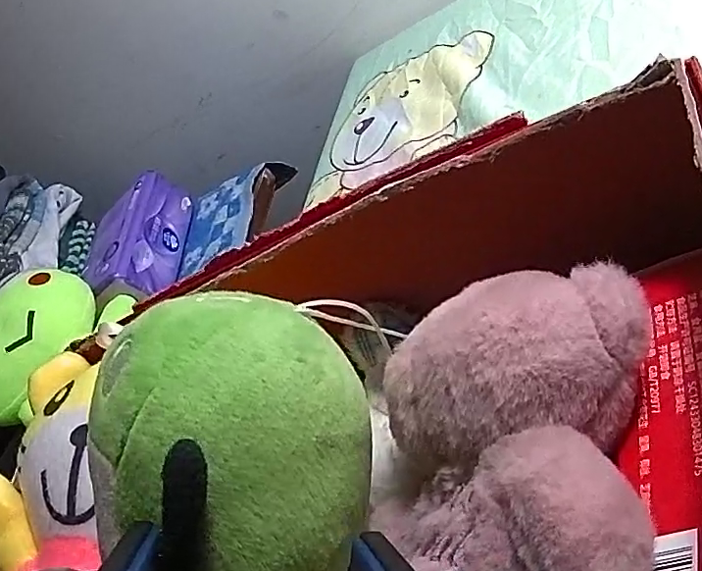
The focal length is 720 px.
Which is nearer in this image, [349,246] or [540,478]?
[540,478]

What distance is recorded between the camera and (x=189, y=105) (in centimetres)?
76.0

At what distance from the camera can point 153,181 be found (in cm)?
70.3

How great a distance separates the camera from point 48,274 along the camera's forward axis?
54.3 centimetres

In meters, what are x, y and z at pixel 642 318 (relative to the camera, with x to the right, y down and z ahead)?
(0.069, 0.006, 0.163)

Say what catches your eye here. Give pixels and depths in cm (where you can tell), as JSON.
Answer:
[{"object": "green plush toy", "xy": [250, 474], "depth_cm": 14.1}, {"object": "mauve plush bear", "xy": [525, 435], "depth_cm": 15.4}, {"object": "light green frog plush", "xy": [25, 346]}]

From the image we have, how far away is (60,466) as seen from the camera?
0.804 ft

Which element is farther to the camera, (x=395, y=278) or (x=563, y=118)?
(x=395, y=278)

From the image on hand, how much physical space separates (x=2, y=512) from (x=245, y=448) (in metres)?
0.17

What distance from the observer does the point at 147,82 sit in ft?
2.44

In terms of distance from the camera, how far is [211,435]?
0.459ft

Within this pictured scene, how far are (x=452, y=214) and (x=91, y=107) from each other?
67.0cm

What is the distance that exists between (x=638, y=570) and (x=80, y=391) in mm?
216

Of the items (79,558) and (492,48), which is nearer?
(79,558)

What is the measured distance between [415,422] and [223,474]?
0.06 m

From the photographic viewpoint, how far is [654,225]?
0.666 feet

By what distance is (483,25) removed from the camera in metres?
0.54

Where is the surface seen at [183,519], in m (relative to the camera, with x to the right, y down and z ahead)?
(-0.033, 0.046, 0.138)
